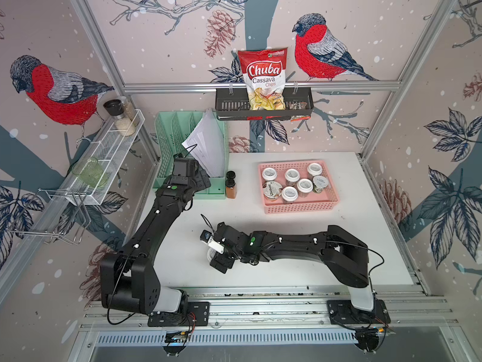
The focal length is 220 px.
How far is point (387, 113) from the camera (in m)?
1.036
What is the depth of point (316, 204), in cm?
95.4
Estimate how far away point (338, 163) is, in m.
1.217
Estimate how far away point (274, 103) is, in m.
0.888
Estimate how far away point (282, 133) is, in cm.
119.9
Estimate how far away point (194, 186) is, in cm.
72.0
